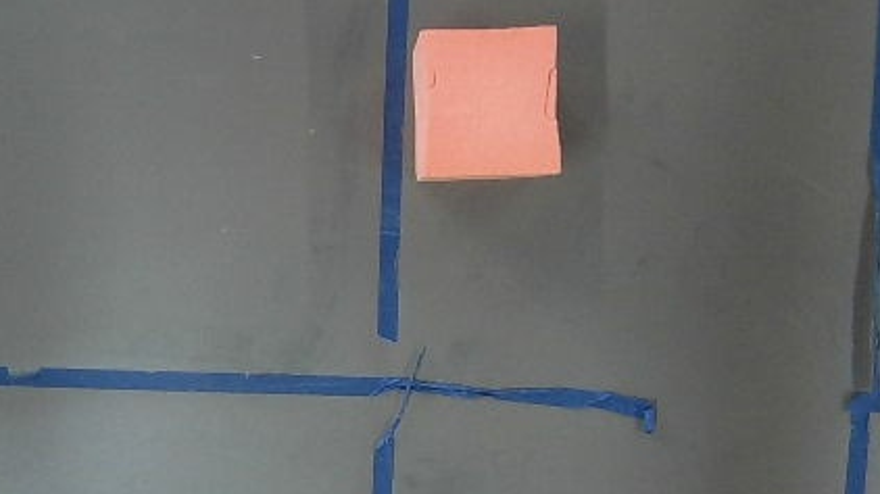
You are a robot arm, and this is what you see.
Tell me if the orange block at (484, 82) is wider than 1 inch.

yes

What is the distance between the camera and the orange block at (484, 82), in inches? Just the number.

16.2

